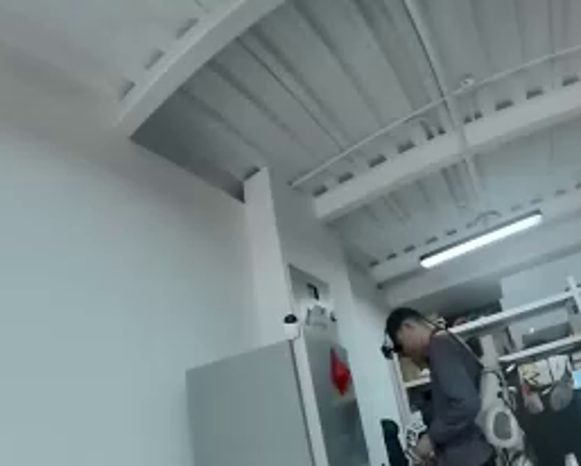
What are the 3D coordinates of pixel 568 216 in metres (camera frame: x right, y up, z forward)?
(3.028, 0.409, 3.201)

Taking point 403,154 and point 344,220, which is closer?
point 403,154

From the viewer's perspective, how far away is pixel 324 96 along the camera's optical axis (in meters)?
2.09

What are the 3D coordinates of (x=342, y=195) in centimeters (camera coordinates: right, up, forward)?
(39.1, 29.2, 269.1)

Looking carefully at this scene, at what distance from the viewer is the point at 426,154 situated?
93.81 inches

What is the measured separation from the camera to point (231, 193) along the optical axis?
248.3cm

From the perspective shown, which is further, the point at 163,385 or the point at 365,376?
the point at 365,376

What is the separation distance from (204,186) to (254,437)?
1581mm

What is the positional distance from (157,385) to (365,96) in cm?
192.5

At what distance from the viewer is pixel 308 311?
2.02 m

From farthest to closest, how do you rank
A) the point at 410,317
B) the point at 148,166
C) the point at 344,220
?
the point at 344,220 > the point at 148,166 > the point at 410,317

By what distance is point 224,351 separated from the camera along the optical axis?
164.8cm

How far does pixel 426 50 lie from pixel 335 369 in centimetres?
172.8

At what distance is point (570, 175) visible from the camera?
278.9 centimetres

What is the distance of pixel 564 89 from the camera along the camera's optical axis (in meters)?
1.94

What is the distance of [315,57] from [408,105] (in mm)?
680

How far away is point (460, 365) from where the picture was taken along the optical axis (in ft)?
3.86

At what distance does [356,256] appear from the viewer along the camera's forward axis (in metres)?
3.79

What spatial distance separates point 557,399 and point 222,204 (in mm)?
2296

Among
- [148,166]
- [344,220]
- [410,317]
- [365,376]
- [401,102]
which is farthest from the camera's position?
[344,220]

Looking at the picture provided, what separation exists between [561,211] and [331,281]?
2.60 metres

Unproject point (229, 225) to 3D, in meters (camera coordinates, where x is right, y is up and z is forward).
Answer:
(-0.380, 0.055, 2.216)

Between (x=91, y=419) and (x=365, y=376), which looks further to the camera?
(x=365, y=376)
